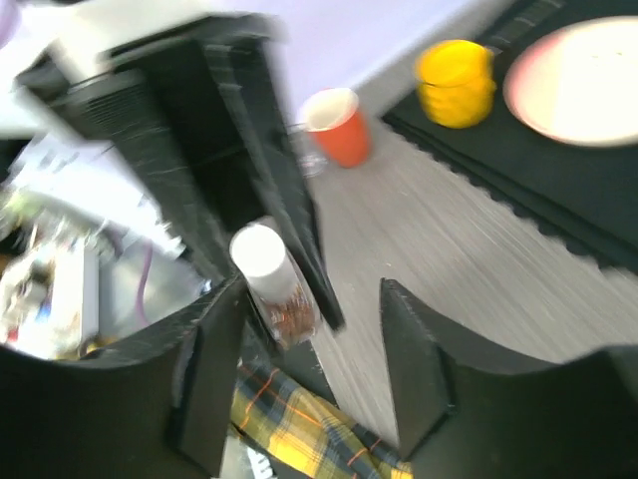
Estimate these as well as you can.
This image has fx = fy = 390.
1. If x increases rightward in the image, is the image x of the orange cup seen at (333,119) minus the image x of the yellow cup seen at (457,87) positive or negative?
negative
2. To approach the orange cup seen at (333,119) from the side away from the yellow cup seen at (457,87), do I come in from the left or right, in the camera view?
left
